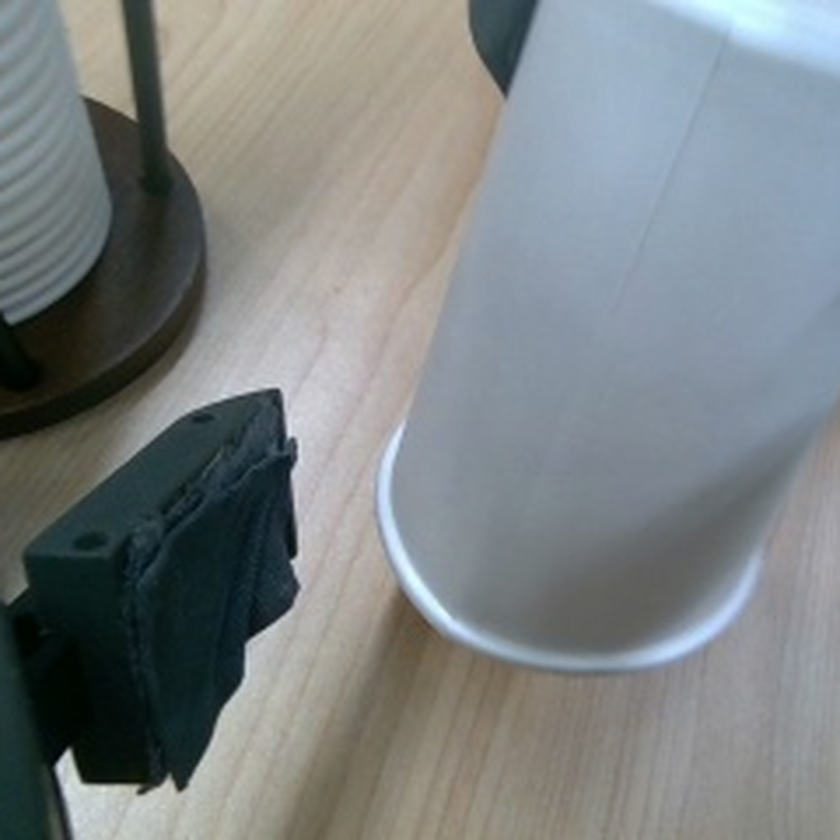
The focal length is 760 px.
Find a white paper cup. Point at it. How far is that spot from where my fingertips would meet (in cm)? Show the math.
Where the fingertips would meet: at (596, 433), depth ≈ 11.2 cm
White paper cup: at (628, 351), depth ≈ 9.2 cm
Forward = object depth − fingertip depth = 9.2 − 11.2 = -2.0 cm
Right of the fingertips ≈ 0.2 cm
Down from the fingertips ≈ -1.0 cm
Distance = √(forward² + right² + down²) = √((-2.0)² + 0.2² + (-1.0)²) = 2.2 cm
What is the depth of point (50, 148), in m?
0.153
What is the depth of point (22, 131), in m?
0.144
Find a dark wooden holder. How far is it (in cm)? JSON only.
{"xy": [117, 264], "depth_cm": 18.4}
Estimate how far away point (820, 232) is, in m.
0.082
